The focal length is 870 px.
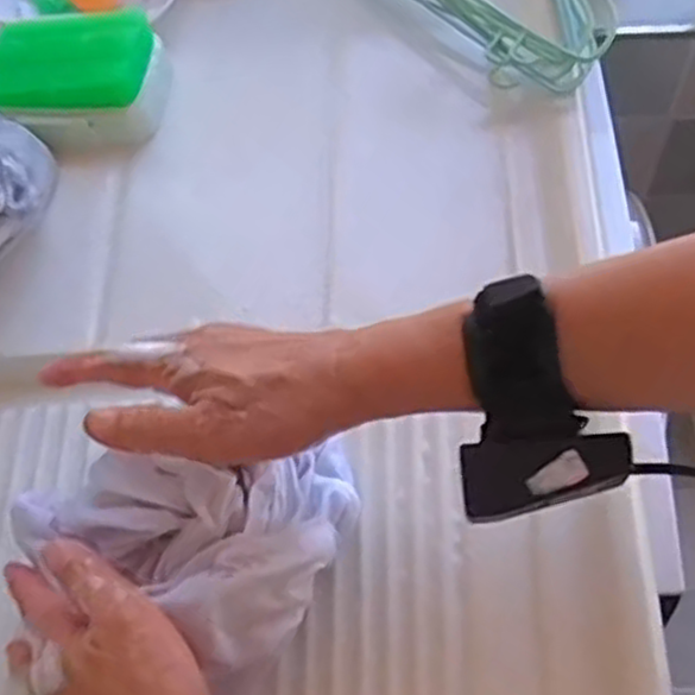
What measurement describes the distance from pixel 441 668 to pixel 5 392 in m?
0.29

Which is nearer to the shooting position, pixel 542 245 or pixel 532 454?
pixel 532 454

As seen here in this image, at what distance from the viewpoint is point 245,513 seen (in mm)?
402

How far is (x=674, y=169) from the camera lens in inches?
42.78

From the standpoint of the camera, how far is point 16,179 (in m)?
0.52

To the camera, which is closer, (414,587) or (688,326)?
(688,326)

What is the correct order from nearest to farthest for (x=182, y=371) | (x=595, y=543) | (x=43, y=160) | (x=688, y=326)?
(x=688, y=326), (x=182, y=371), (x=595, y=543), (x=43, y=160)

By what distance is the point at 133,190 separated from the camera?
564mm

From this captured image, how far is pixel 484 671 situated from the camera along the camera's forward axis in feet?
1.32

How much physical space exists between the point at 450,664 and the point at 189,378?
0.609 ft

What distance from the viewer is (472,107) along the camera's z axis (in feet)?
1.95

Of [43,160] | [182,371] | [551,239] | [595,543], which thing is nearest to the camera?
[182,371]

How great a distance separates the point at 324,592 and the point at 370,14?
40.7 cm

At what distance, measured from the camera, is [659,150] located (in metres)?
1.05

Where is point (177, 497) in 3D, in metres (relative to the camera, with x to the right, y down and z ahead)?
(-0.077, 0.069, 0.402)

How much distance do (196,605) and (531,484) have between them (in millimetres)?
149

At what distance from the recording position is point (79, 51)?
0.56m

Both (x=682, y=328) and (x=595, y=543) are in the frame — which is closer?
(x=682, y=328)

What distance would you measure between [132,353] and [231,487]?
0.08 m

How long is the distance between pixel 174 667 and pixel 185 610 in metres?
0.03

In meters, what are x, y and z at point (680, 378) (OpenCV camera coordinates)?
(0.132, 0.012, 0.337)

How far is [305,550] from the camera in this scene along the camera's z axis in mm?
399

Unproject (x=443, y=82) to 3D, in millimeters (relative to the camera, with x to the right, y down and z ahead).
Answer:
(68, -183, 606)
